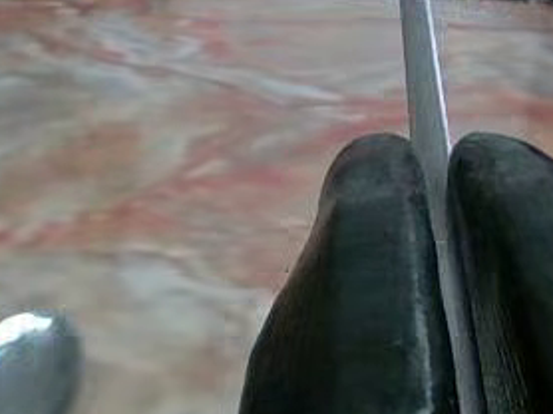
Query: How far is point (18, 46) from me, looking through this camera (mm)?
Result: Close to 650 mm.
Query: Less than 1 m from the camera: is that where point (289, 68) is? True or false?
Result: true
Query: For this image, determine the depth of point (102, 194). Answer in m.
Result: About 0.418 m from the camera.
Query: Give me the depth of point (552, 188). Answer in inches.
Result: Somewhere near 3.0 in.
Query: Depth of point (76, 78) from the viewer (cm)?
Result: About 58.2 cm from the camera.
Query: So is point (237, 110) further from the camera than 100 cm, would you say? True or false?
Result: false
